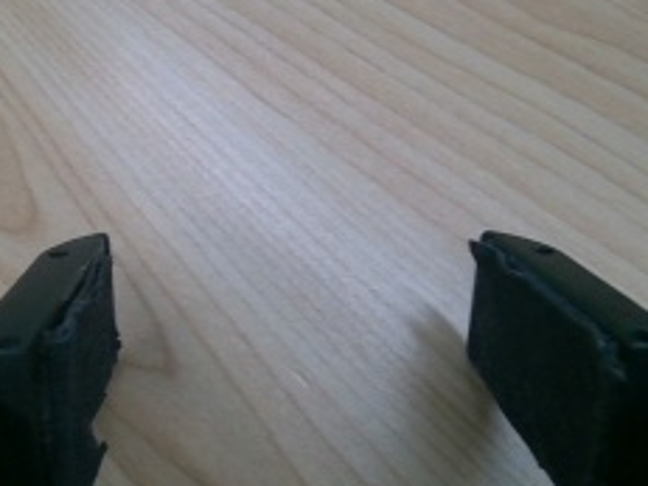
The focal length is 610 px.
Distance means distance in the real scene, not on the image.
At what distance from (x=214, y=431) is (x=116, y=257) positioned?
0.040 meters

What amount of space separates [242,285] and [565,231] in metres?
0.070

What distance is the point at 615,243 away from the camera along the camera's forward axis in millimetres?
138

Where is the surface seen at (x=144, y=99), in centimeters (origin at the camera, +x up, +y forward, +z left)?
(3.3, 13.5, 4.1)

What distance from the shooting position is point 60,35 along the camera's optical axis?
140 mm

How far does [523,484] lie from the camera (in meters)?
0.113

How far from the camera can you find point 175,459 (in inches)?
4.12

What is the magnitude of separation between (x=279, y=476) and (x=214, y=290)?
3.6cm

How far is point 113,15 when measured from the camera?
0.144 m

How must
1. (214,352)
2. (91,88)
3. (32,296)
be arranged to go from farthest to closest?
(91,88) → (214,352) → (32,296)

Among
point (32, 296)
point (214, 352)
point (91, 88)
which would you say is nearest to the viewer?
point (32, 296)

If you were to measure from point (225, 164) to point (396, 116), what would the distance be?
42mm

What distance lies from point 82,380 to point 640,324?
6.4cm

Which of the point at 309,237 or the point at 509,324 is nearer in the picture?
the point at 509,324

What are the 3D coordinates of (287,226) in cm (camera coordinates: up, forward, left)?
(0.4, 12.8, 0.8)

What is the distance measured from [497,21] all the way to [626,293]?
7.5 centimetres

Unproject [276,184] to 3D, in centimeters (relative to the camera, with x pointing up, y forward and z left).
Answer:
(1.3, 13.1, 1.1)

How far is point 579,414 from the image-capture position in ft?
0.240

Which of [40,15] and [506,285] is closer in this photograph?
[506,285]

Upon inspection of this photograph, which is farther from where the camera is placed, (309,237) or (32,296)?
(309,237)

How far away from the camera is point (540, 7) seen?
0.164m

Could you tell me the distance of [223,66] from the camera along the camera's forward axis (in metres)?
0.142

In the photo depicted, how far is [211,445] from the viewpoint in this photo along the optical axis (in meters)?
0.107
